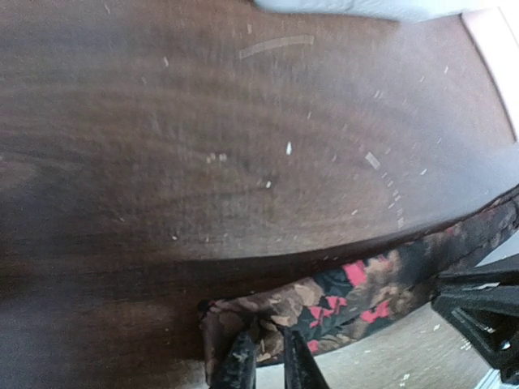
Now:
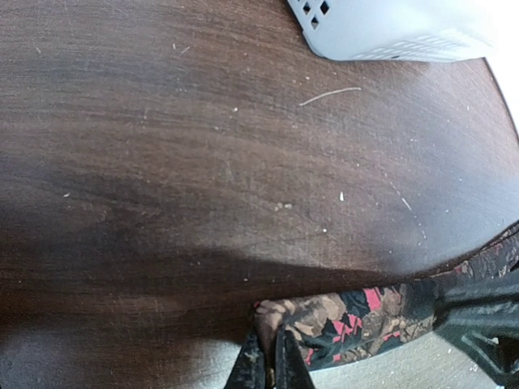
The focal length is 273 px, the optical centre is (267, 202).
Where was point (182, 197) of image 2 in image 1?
[106, 150]
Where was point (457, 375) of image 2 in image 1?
[447, 354]
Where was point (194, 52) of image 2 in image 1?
[126, 11]
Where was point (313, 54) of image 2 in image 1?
[258, 8]
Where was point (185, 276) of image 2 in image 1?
[108, 234]
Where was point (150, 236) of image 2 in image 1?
[73, 192]
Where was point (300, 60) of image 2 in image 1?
[242, 13]
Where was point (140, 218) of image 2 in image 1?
[64, 174]
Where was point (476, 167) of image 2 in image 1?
[457, 130]
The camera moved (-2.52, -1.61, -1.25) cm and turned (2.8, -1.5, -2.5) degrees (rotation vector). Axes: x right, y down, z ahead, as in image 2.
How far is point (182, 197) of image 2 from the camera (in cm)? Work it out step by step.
Same point in image 1: (106, 150)
Lens distortion: too large to triangulate
Estimated depth ≈ 10.8 cm
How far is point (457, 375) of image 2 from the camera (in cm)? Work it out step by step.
Same point in image 1: (447, 354)
Lens distortion: too large to triangulate
Estimated depth ≈ 19.7 cm
